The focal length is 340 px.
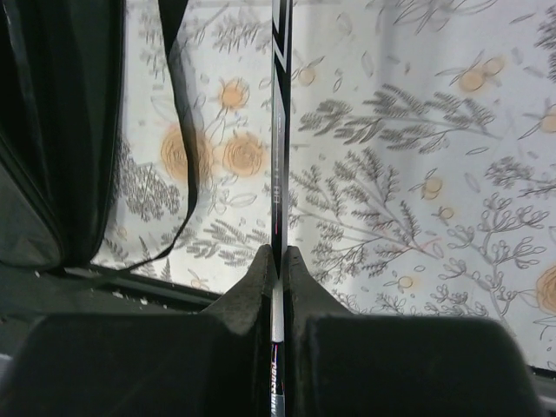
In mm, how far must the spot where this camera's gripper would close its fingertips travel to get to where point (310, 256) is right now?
95

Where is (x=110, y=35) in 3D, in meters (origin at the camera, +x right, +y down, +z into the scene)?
(-0.109, -0.113, 0.214)

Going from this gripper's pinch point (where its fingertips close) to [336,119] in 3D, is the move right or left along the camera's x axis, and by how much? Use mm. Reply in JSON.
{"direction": "right", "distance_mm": 35}

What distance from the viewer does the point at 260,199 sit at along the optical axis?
0.769 ft

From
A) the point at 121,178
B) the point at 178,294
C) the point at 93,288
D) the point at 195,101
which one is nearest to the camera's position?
the point at 195,101

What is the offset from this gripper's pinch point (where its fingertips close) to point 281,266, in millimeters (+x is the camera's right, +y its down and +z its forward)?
(2, -1, -31)

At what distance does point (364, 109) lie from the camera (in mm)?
198

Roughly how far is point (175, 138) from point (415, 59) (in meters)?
0.16

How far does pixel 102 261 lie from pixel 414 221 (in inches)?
9.97

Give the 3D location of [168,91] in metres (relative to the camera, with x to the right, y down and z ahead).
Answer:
(-0.074, -0.079, 0.222)

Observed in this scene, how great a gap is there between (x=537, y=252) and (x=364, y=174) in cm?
11.4

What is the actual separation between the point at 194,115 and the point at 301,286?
0.17m

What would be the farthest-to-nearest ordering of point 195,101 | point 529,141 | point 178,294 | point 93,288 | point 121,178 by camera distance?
point 93,288 > point 178,294 > point 121,178 > point 195,101 > point 529,141

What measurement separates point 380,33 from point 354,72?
0.02 metres

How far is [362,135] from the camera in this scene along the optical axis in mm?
203

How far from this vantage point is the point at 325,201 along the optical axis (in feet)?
0.73

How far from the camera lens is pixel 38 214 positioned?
0.725 feet

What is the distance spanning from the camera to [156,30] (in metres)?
0.21

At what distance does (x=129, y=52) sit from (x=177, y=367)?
0.24 m

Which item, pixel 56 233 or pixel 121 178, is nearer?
pixel 56 233

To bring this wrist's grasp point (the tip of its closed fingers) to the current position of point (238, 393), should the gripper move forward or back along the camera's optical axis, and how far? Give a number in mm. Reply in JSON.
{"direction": "back", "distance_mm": 101}

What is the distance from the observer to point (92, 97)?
0.759ft

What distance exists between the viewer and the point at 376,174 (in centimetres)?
20.9

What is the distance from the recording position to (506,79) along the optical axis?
0.18 metres

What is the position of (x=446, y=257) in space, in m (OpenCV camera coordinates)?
(0.106, 0.029, 0.218)

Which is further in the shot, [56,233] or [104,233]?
[104,233]
